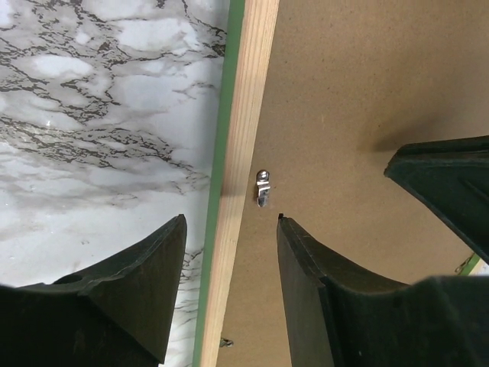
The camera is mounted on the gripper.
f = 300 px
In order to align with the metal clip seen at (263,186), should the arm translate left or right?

Right.

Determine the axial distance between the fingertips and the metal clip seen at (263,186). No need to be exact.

0.03 metres.

